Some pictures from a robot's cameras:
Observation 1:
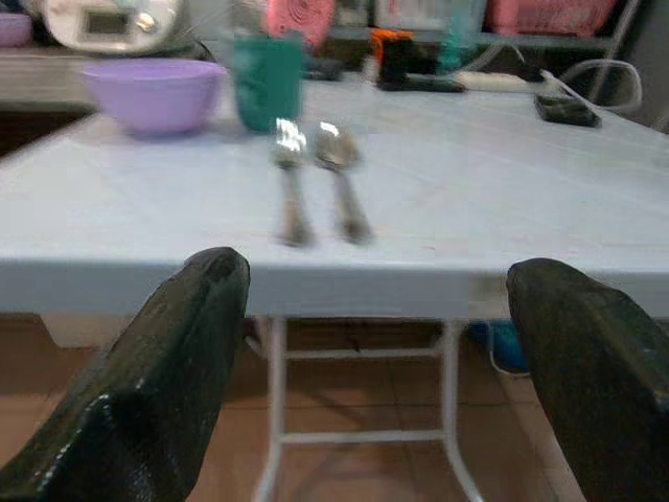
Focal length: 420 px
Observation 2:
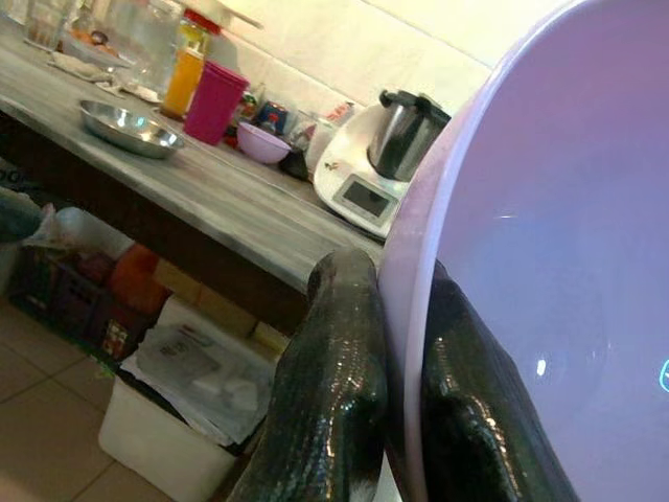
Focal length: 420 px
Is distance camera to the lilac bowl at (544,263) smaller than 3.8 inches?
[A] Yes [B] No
[B] No
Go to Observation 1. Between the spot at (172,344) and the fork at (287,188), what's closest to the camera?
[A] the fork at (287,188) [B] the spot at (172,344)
[B] the spot at (172,344)
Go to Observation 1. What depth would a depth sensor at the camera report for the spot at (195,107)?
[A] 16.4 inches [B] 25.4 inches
[A] 16.4 inches
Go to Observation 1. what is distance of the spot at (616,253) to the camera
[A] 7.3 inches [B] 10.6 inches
[B] 10.6 inches
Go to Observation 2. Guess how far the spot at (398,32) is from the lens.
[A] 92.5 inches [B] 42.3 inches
[B] 42.3 inches
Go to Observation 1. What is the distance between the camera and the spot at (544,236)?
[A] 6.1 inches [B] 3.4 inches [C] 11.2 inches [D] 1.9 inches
[C] 11.2 inches
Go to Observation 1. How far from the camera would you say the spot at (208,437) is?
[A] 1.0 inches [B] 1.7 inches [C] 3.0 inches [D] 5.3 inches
[C] 3.0 inches
